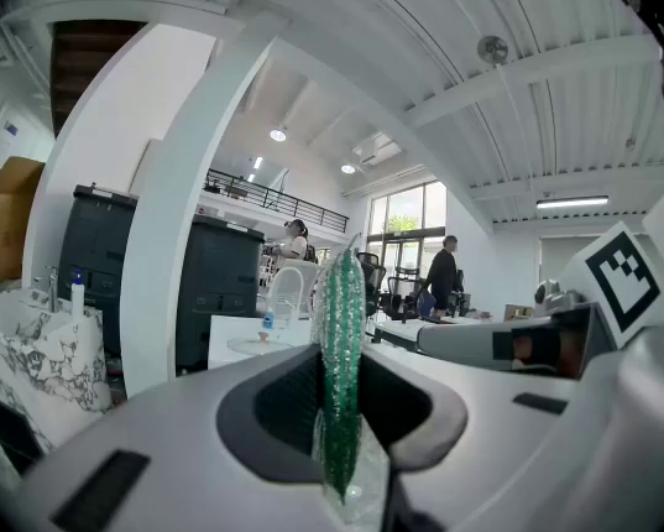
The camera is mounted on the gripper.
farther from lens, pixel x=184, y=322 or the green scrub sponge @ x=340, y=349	pixel x=184, y=322
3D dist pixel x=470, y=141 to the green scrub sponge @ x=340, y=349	2.680m
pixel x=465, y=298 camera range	2.668m
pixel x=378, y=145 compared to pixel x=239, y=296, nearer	pixel x=239, y=296
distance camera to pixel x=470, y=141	1.618m
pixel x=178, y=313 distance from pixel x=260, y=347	0.513m
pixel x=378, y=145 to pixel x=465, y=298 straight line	4.870m
